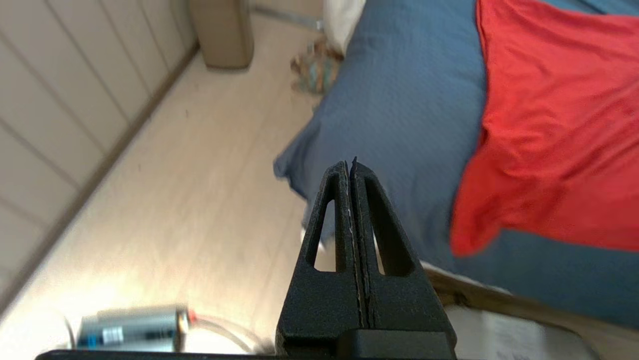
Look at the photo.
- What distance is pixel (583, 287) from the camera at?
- Pixel (583, 287) has a depth from the camera of 17 in.
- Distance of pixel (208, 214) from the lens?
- The picture puts pixel (208, 214) at a depth of 40 in.
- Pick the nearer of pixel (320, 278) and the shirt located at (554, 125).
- Measured from the camera, the closer of pixel (320, 278) and the shirt located at (554, 125) is pixel (320, 278).
